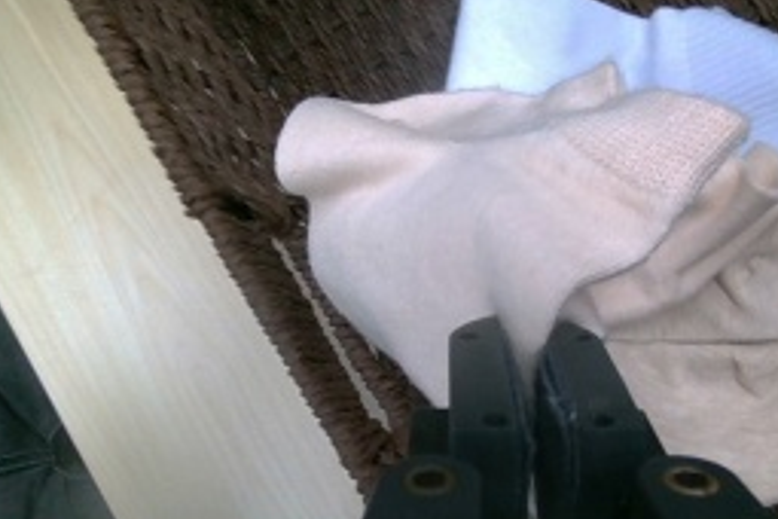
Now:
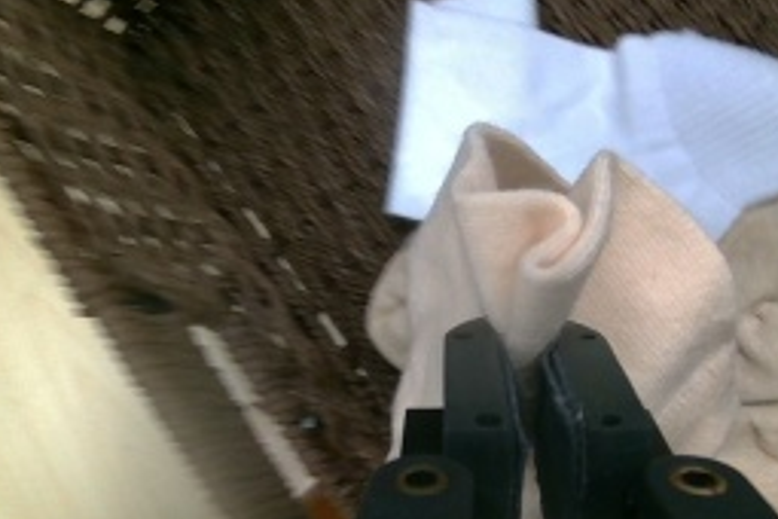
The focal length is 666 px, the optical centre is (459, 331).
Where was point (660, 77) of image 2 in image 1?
[687, 49]
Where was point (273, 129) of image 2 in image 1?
[330, 65]
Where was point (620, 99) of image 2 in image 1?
[650, 65]
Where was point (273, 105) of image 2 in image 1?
[332, 42]
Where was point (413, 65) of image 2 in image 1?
[465, 17]
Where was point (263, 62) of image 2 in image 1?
[325, 1]
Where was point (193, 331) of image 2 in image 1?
[271, 238]
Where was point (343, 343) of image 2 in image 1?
hidden
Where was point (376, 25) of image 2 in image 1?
out of view
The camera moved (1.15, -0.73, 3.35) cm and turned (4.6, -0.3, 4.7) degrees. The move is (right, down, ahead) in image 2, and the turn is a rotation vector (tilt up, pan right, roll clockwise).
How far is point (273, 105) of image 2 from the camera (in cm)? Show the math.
In image 1: (332, 42)
Lens distortion: small
Corrected for the turn = (332, 42) rotated by (-4.6, 0.3, -4.7) degrees = (319, 114)
Disparity in x = 319 - 273 = 46 px
Pixels from centre = 319 - 459 = -140 px
Depth = (focal length * move right - pixels from centre * move ahead) / disparity = (666 * 1.15 - (-140) * 3.35) / 46 = (765.9 - (-469)) / 46 = 1234.9 / 46 = 26.8 cm
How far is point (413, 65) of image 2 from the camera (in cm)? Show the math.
In image 1: (465, 17)
Lens distortion: small
Corrected for the turn = (465, 17) rotated by (-4.6, 0.3, -4.7) degrees = (445, 80)
Disparity in x = 445 - 413 = 32 px
Pixels from centre = 445 - 459 = -14 px
Depth = (focal length * move right - pixels from centre * move ahead) / disparity = (666 * 1.15 - (-14) * 3.35) / 32 = (765.9 - (-46.9)) / 32 = 812.8 / 32 = 25.4 cm
